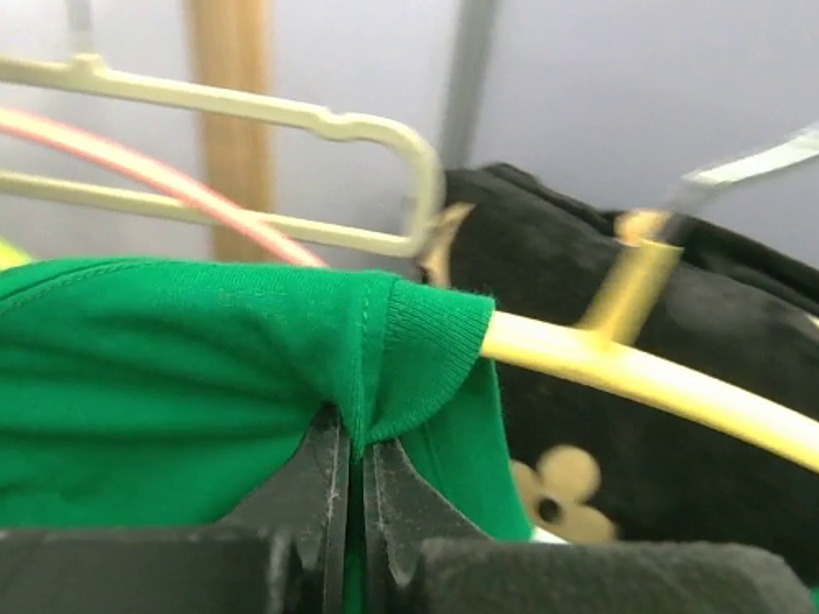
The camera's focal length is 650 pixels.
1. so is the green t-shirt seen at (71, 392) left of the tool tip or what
Yes
